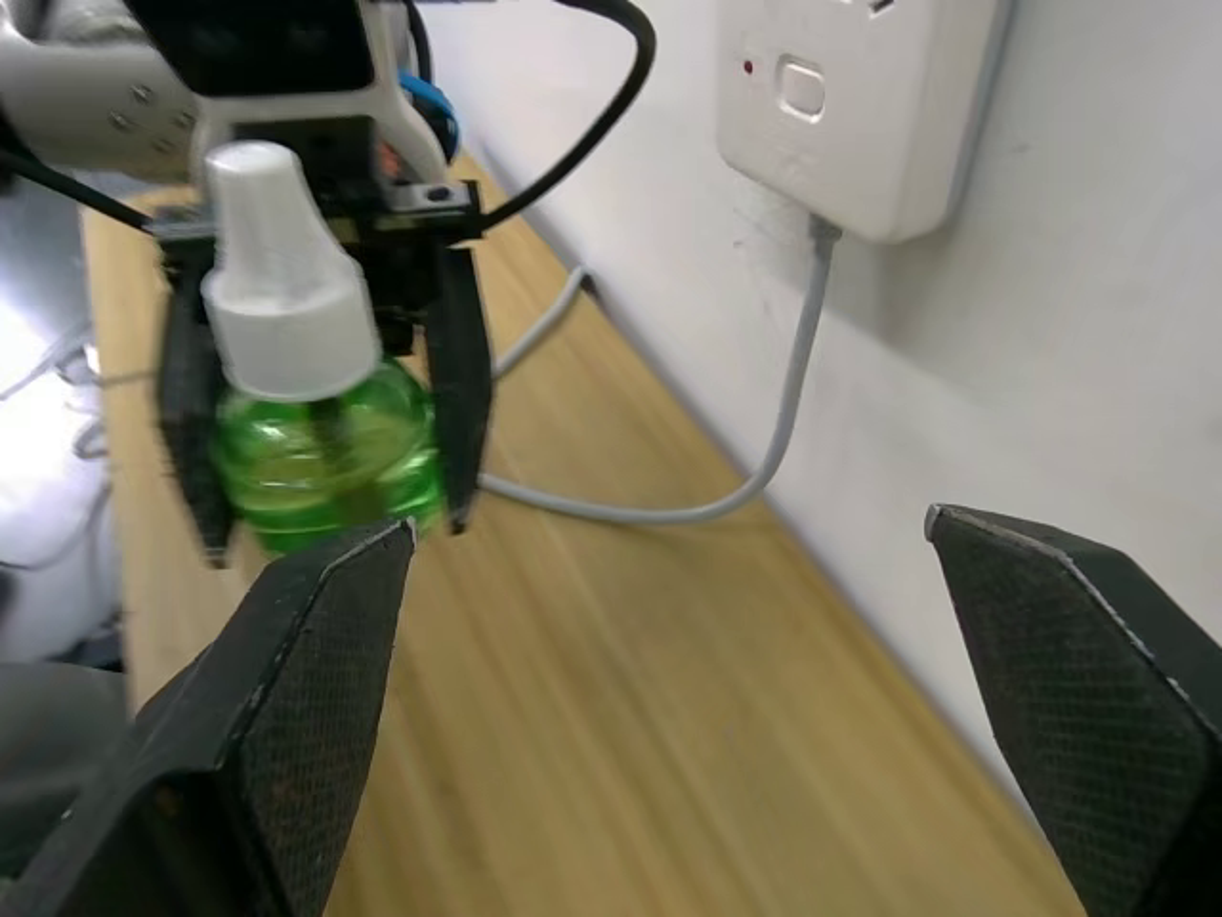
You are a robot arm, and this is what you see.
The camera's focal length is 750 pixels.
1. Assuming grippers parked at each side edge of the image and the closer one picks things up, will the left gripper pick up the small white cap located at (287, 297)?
yes
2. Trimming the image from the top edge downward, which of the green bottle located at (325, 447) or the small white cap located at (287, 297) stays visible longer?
the green bottle
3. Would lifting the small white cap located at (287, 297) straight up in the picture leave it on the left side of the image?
yes
